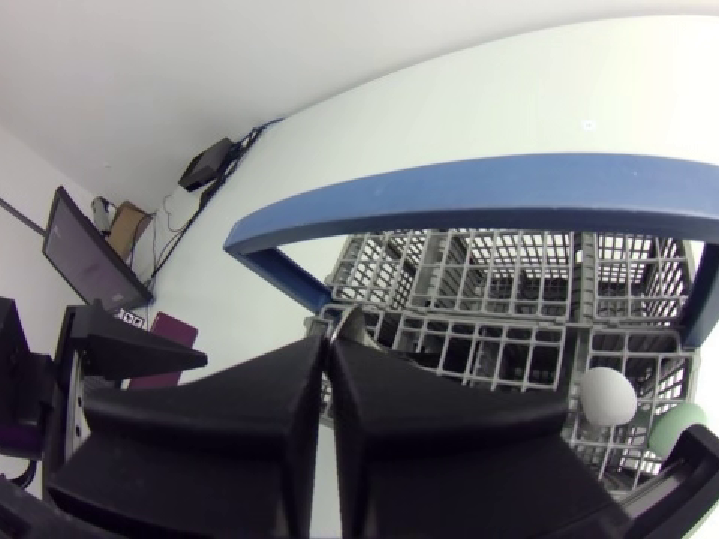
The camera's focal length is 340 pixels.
<question>Compared with the point at <173, 198>, is the point at <164, 312> closer to the camera? True or false?</question>
<answer>True.</answer>
<question>Please tell me the depth of the point at <105, 123> as seen from the camera. Use a full sentence.</question>
<answer>The distance between the camera and the point at <105, 123> comes out to 101.9 cm.</answer>
<question>How far from the camera would you say the point at <448, 166> is? Use a full sentence.</question>
<answer>The camera is separated from the point at <448, 166> by 8.1 cm.</answer>
<question>Quick one: depth of the point at <324, 503>? Use a full sentence.</question>
<answer>From the lens, the point at <324, 503> is about 27.0 cm away.</answer>
<question>Is it the point at <96, 219> or the point at <496, 135> that's closer to the camera? Use a full sentence.</question>
<answer>Between the point at <96, 219> and the point at <496, 135>, the one closer to the camera is the point at <496, 135>.</answer>
